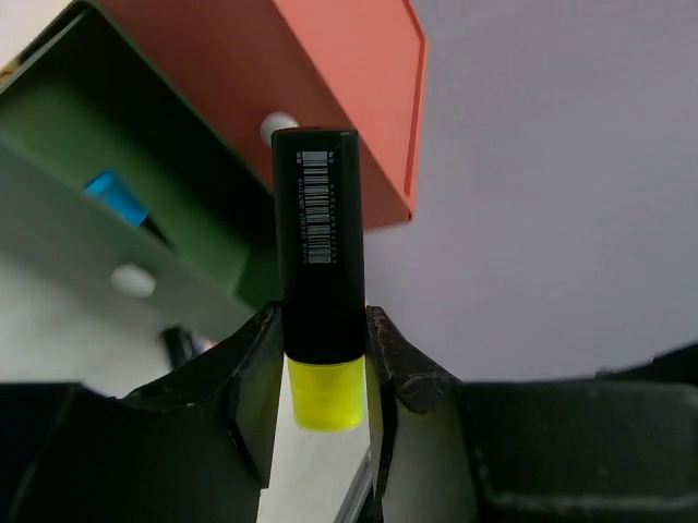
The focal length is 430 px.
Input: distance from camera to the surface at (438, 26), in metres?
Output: 0.513 metres.
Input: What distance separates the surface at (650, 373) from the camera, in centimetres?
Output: 26.4 centimetres.
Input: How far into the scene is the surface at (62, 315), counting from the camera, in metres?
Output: 0.289 metres.
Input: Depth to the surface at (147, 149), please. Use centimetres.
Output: 27.4 centimetres.
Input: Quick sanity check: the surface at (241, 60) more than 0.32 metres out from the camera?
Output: No.
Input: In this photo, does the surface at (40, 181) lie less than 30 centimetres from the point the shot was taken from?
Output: Yes.
